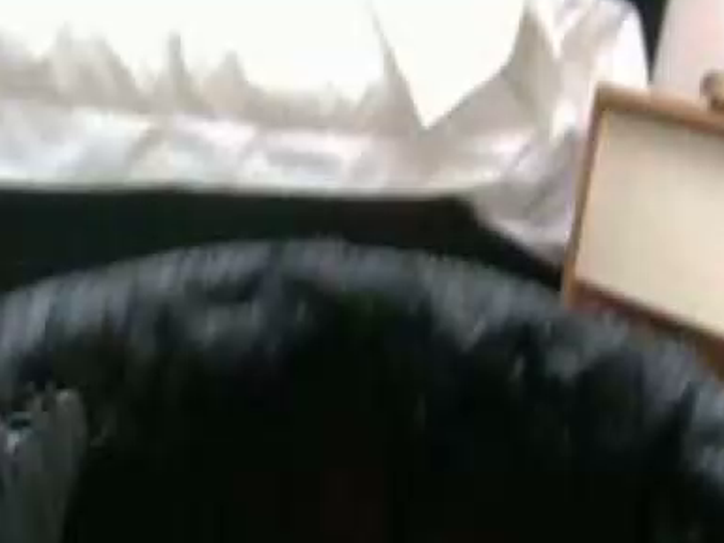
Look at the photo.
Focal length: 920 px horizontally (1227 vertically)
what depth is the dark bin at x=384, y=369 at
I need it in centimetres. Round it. 24
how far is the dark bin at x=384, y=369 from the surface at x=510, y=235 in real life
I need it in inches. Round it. 34
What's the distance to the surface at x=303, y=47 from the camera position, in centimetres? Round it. 77
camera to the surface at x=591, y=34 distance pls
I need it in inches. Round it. 47
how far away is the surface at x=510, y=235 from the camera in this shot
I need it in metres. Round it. 1.08
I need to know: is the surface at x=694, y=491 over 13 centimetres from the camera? Yep.
